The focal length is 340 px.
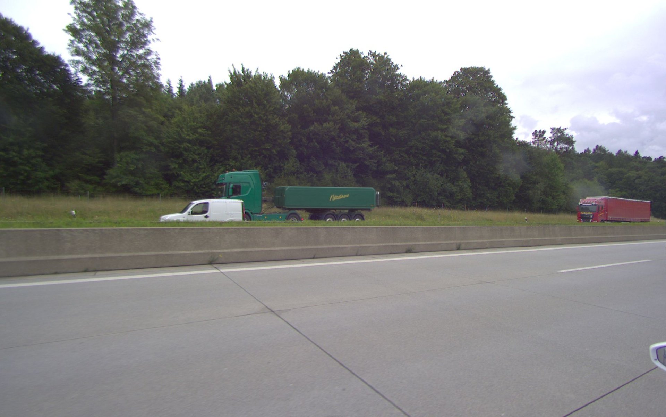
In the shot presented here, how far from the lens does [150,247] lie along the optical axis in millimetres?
8771

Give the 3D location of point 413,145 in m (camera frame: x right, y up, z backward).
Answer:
(13.45, 10.89, -59.11)

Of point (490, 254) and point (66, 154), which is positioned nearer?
point (490, 254)

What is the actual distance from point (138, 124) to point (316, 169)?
2494 cm

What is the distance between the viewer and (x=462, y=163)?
65.1 m

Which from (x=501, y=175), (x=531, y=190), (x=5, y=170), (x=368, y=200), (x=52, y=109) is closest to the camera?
(x=368, y=200)

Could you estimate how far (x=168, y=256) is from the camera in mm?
8885

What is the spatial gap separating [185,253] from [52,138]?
40.0m

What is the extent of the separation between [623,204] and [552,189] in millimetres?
24897

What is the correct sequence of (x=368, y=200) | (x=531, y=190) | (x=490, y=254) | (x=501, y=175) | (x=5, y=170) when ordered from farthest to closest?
(x=531, y=190) > (x=501, y=175) > (x=5, y=170) > (x=368, y=200) > (x=490, y=254)

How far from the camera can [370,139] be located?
55.2 metres

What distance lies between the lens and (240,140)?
1756 inches

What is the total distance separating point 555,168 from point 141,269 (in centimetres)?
8387

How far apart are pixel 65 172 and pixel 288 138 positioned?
83.9 feet

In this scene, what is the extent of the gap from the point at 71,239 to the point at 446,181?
56212mm

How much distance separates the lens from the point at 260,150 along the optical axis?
175ft

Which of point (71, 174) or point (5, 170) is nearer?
point (5, 170)

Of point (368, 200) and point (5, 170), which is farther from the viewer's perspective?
point (5, 170)

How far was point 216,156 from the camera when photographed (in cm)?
4558

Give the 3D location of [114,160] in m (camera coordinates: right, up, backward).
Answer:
(-26.83, 5.91, -41.47)

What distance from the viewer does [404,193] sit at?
185 ft

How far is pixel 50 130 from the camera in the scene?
3783cm

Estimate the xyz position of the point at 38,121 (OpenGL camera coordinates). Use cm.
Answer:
(-3172, 919, -3646)
